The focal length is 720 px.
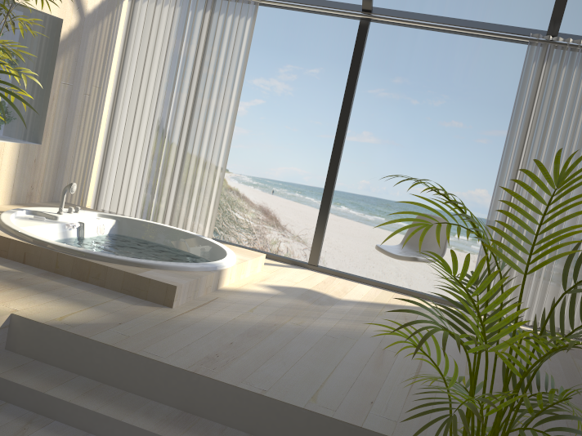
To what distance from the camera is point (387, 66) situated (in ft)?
51.6

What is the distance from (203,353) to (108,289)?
3.20ft

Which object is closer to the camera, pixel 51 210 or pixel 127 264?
pixel 127 264

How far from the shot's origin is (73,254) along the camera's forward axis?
408 centimetres

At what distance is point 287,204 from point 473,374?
14101 mm

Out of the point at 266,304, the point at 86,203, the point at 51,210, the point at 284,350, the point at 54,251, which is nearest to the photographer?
the point at 284,350

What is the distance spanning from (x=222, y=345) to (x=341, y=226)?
1278cm

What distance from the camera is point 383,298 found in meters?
5.42

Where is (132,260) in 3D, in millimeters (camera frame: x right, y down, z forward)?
(-913, 243, 4135)

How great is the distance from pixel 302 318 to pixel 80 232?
1.86 metres

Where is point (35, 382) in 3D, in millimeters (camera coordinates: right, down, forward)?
(-1062, 686, 2969)

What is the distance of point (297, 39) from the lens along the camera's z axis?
51.3 feet

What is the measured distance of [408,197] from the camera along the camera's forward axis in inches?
626

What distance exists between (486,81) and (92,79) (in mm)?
11180

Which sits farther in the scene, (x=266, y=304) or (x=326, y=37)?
(x=326, y=37)

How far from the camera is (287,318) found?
4.24 m

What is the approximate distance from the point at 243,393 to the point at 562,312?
1396 millimetres

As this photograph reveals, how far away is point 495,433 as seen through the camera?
1.98 m

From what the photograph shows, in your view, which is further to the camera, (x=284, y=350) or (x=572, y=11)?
(x=572, y=11)

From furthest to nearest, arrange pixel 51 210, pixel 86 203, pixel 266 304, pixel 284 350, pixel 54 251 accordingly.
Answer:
pixel 86 203 → pixel 51 210 → pixel 266 304 → pixel 54 251 → pixel 284 350

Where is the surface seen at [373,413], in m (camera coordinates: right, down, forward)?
(0.33, 0.80, 3.02)

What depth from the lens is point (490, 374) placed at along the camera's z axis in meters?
4.00

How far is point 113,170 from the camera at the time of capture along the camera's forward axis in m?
6.25
